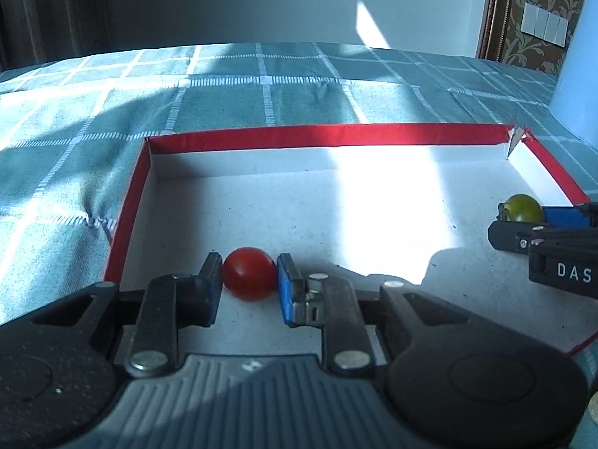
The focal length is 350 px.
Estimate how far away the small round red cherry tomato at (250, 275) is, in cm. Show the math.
True size ≈ 2.4 cm
Edge pixels: (250, 247), (250, 301)
Size in pixels = 301 − 247 = 54 px
Distance = focal length × true size / size in pixels = 350 × 2.4 / 54 = 15.6 cm
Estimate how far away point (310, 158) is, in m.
0.247
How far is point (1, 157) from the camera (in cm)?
27.3
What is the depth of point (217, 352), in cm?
14.5
